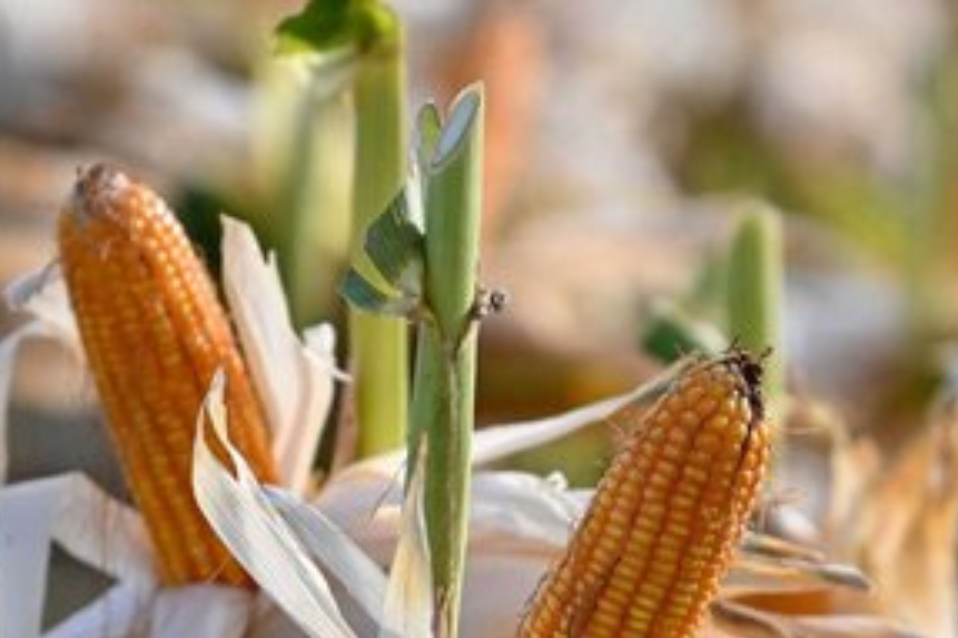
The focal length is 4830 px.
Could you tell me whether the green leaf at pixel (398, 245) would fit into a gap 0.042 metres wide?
Yes.
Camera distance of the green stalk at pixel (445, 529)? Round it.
The depth is 1.5 metres.
